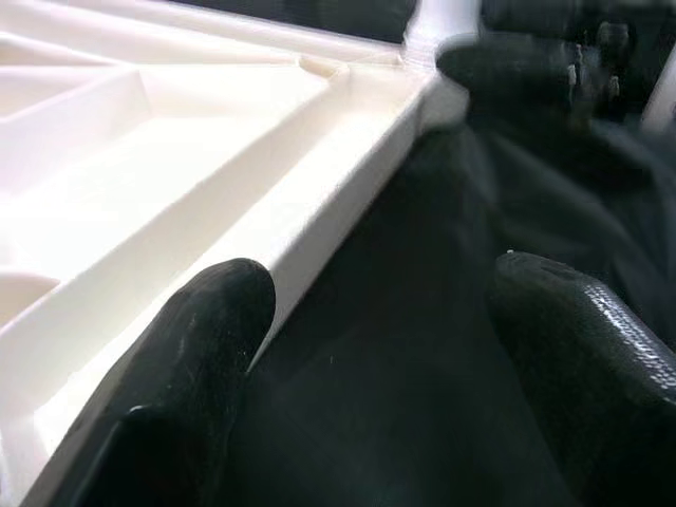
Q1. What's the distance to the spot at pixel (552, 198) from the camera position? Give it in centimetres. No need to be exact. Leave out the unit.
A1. 23

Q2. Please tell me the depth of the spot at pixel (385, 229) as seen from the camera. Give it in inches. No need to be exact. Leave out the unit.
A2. 8

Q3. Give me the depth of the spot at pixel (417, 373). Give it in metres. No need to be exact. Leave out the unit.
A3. 0.15

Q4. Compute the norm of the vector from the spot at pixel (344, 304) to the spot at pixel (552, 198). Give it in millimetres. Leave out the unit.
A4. 136

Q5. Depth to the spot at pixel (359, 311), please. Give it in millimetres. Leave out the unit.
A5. 168

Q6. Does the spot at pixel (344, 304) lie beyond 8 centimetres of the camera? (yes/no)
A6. yes

